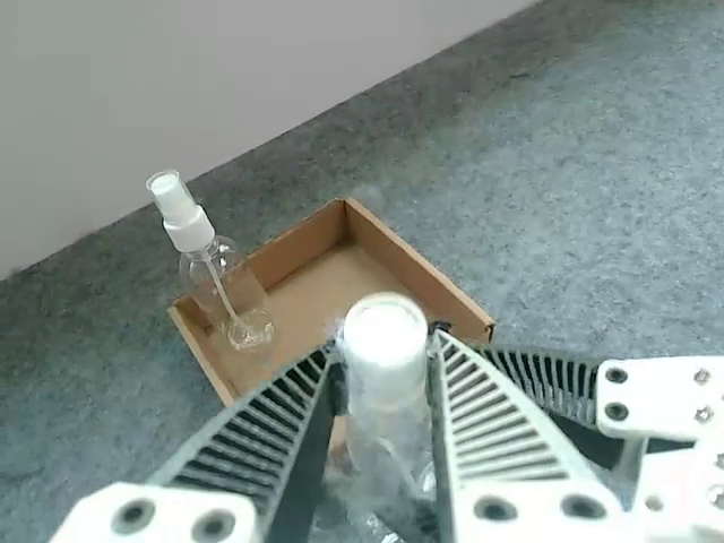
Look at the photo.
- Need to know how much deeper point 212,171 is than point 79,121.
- Approx. 8 centimeters.
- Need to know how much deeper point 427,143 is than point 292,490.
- Approx. 38 centimeters.
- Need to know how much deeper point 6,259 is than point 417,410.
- Approx. 31 centimeters.
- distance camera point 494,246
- Approx. 39 centimeters.
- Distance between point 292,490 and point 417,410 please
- Approx. 5 centimeters.
